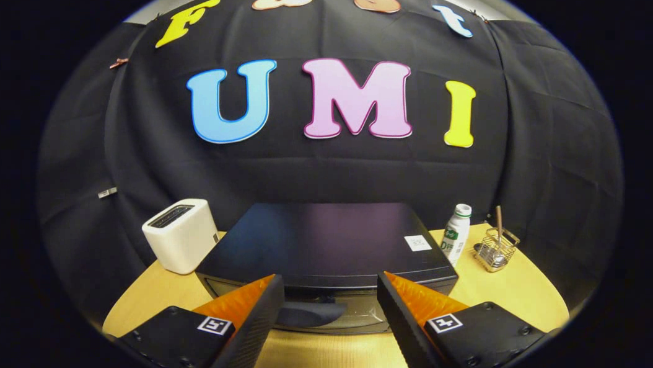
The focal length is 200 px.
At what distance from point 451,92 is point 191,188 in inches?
43.03

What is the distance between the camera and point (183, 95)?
1.758 ft

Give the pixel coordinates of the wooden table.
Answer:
(328, 365)

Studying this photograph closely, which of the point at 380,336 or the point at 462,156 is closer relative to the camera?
the point at 380,336

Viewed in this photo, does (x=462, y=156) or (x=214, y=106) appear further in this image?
(x=462, y=156)

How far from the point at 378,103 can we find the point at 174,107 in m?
0.743

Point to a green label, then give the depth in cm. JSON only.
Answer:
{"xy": [454, 234], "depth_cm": 37.1}

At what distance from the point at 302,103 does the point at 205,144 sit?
14.43 inches

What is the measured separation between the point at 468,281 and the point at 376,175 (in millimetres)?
492

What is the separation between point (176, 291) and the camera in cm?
32.5

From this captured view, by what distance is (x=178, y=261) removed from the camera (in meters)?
0.365

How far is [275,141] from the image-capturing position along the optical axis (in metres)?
0.637

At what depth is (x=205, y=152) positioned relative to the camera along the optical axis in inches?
24.24

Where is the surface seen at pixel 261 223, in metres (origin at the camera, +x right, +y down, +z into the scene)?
(-0.108, 0.075, 0.321)

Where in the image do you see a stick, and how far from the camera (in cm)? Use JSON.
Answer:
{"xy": [499, 219], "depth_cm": 40.7}

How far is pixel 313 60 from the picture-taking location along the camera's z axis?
1.843ft

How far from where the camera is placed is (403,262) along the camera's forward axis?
0.719ft

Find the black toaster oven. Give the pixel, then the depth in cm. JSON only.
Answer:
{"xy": [328, 240], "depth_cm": 27.4}

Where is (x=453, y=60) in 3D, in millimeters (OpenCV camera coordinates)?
(532, -617, 574)

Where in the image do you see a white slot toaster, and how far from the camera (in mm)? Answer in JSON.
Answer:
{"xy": [181, 234], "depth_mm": 381}

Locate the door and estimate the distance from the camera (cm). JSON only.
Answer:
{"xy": [309, 314], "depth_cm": 15.9}

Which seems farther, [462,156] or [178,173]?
[462,156]

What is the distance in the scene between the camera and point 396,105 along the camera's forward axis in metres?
0.628
